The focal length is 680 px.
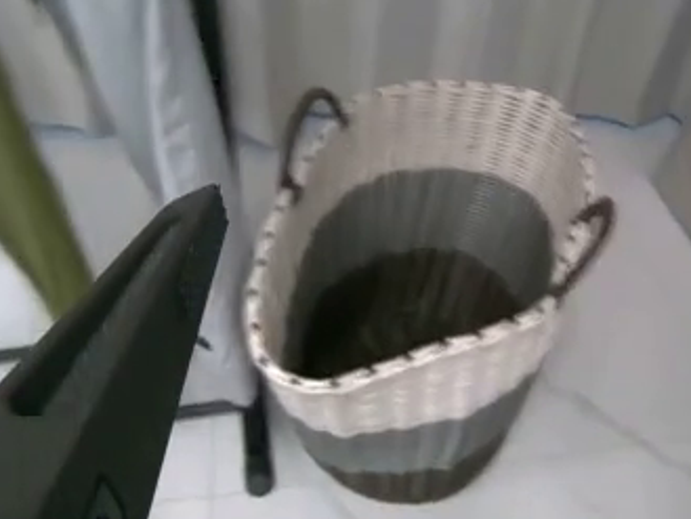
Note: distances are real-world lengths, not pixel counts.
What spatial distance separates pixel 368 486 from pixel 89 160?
923 mm

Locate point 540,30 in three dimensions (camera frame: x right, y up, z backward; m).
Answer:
(0.412, 0.483, -1.372)

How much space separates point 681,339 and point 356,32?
87.6 centimetres

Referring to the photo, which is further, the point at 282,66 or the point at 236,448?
the point at 282,66

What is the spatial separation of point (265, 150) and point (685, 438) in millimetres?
984

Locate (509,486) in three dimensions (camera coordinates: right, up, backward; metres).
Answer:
(0.248, -0.341, -1.015)

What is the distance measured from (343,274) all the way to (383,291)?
0.111m

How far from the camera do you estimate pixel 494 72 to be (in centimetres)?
144.0

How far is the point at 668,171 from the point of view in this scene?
1.471 m

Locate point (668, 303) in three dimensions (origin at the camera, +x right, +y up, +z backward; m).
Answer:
(0.631, -0.087, -1.266)

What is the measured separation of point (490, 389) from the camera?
2.294 ft

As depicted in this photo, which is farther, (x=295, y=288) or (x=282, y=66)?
(x=282, y=66)

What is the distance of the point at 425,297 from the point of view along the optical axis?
44.69 inches

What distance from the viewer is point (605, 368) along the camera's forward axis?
3.796 ft

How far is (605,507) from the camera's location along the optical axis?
99.7cm

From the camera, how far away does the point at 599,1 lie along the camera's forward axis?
1.322 m

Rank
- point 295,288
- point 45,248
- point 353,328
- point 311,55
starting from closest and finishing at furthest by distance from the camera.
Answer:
point 45,248
point 295,288
point 353,328
point 311,55

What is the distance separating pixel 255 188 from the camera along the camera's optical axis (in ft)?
4.558

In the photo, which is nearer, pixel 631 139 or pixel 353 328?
pixel 353 328

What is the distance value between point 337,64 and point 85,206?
577 millimetres

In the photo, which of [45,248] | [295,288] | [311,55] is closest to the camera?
[45,248]

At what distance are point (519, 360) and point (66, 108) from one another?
1.181 m

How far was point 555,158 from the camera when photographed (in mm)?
915
